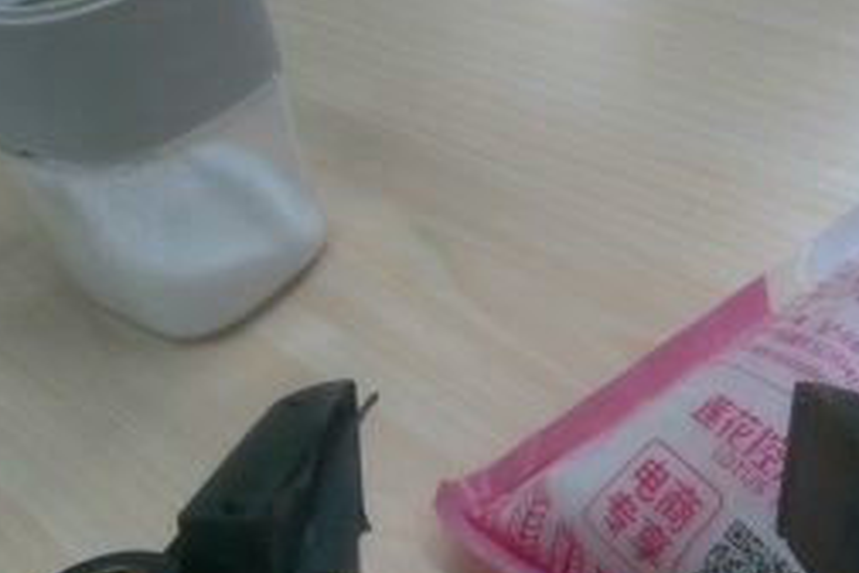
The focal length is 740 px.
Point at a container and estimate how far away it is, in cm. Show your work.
Location: (155, 158)
Endpoints: (18, 173), (269, 15)
Size in pixels = √((269 - 18)² + (173 - 15)²) = 297 px
Actual size ≈ 7.8 cm
Distance = focal length × actual size / size in pixels = 740 × 7.8 / 297 = 19.4 cm
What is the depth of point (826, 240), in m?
0.188
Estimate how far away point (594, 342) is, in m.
0.230
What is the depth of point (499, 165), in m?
0.294
